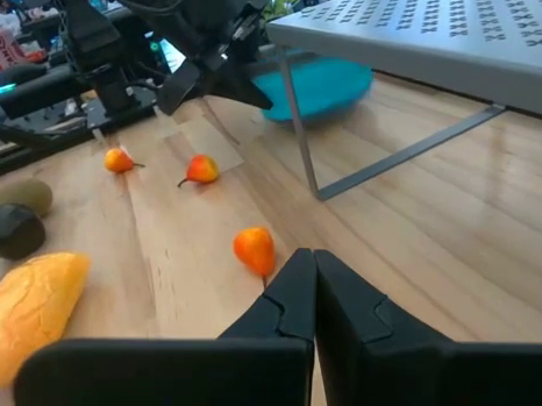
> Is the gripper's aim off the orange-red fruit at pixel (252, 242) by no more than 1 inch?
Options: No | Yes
No
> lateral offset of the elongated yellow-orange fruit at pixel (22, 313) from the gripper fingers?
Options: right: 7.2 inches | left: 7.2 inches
left: 7.2 inches
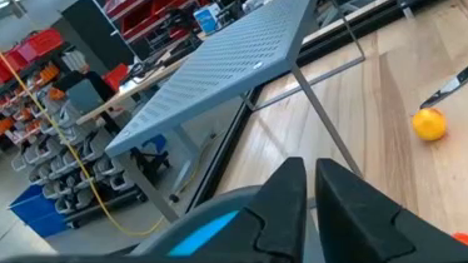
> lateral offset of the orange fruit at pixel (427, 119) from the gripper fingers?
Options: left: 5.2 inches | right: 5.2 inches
right: 5.2 inches
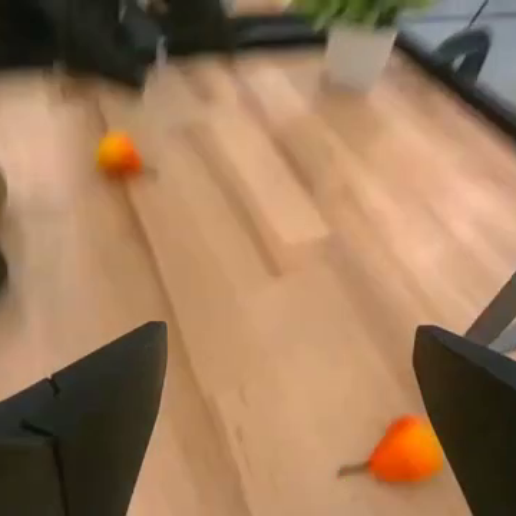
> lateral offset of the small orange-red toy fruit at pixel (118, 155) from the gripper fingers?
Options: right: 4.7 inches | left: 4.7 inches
left: 4.7 inches
